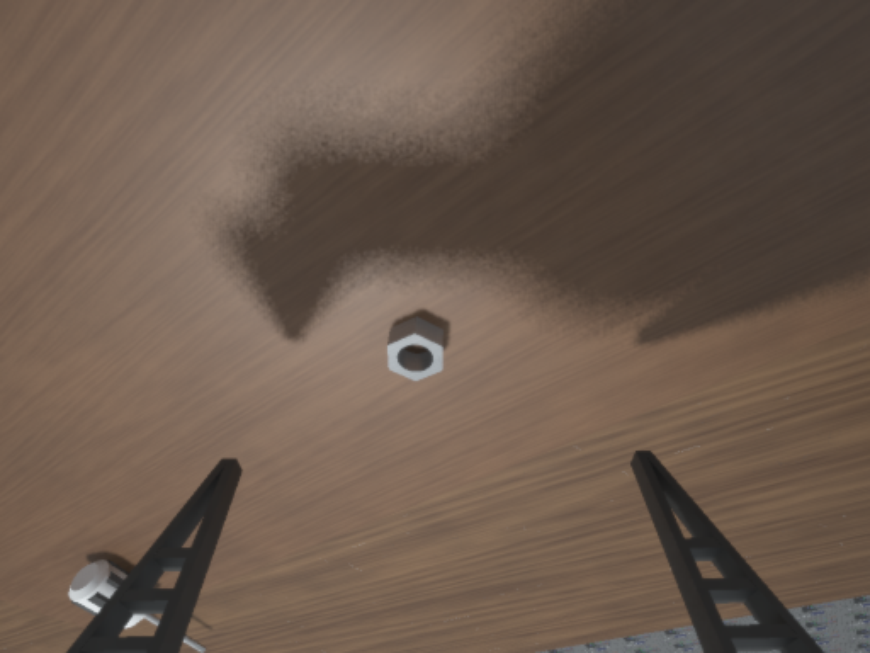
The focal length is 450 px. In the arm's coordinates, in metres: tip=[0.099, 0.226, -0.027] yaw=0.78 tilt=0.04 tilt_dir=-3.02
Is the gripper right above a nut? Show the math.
Nut: pixel (410, 359)
Where the gripper would land: (438, 364)
Offset right in the picture ≈ -0.009 m
Offset up in the picture ≈ 0.005 m
Picture right, in the arm's axes = (cos(yaw), sin(yaw)) = (cos(0.78), sin(0.78)) = (0.711, 0.703)
Picture up, in the arm's axes = (-sin(yaw), cos(yaw)) = (-0.703, 0.711)
Move = offset right × picture right + offset up × picture up = -0.009 × (0.711, 0.703) + 0.005 × (-0.703, 0.711) = (-0.010, -0.003) m
Goal = tip + move = (0.099, 0.226) + (-0.010, -0.003) = (0.089, 0.223) m
Distance to move = √((-0.010)² + (-0.003)²) = 0.010 m
Lined up (within 0.02 m)? 0.010 < 0.02, so yes
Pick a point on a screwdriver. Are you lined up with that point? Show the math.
Screwdriver: pixel (101, 587)
Where the gripper would land: (438, 364)
Offset right in the picture ≈ -0.164 m
Offset up in the picture ≈ -0.133 m
Picture right, in the arm's axes = (cos(yaw), sin(yaw)) = (cos(0.78), sin(0.78)) = (0.711, 0.703)
Picture up, in the arm's axes = (-sin(yaw), cos(yaw)) = (-0.703, 0.711)
Move = offset right × picture right + offset up × picture up = -0.164 × (0.711, 0.703) + (-0.133) × (-0.703, 0.711) = (-0.023, -0.210) m
Goal = tip + move = (0.099, 0.226) + (-0.023, -0.210) = (0.076, 0.016) m
Distance to move = √((-0.023)² + (-0.210)²) = 0.211 m
Lined up (within 0.02 m)? 0.211 ≥ 0.02, so no
